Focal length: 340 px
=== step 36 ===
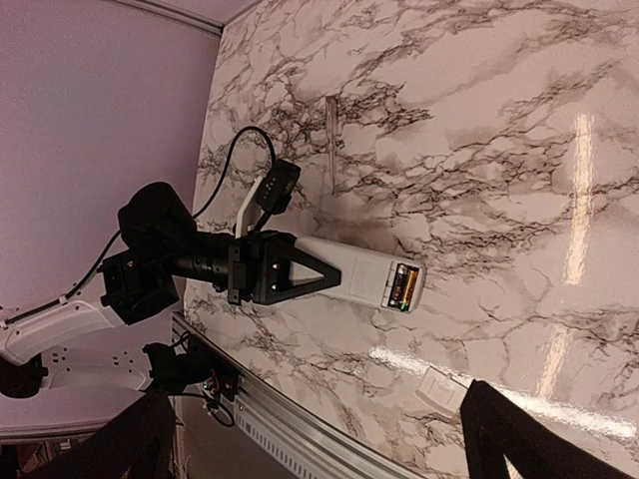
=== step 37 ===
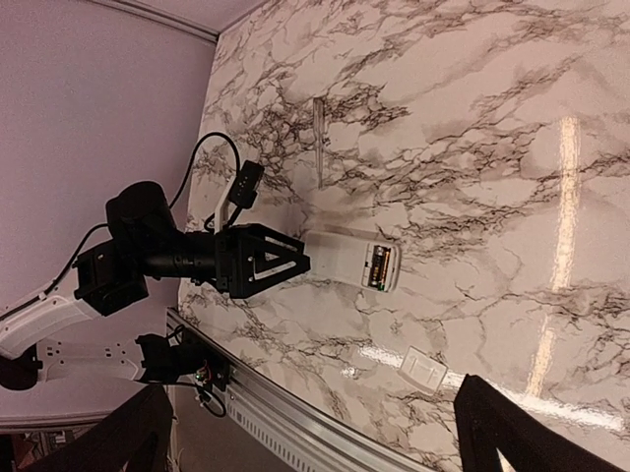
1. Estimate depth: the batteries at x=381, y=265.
~13.9 in
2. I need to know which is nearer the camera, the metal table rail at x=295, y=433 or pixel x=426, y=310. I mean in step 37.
pixel x=426, y=310
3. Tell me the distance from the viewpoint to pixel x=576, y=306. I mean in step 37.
~8.6 in
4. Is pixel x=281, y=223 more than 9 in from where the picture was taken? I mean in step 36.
yep
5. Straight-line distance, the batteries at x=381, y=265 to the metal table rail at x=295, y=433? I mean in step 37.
~11.4 in
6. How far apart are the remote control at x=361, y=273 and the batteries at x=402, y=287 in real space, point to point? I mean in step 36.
~1.7 in
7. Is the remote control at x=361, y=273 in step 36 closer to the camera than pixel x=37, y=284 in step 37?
yep
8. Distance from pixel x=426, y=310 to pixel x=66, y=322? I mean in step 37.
~17.1 in
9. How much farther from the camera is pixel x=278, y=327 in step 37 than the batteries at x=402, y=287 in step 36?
6.5 in
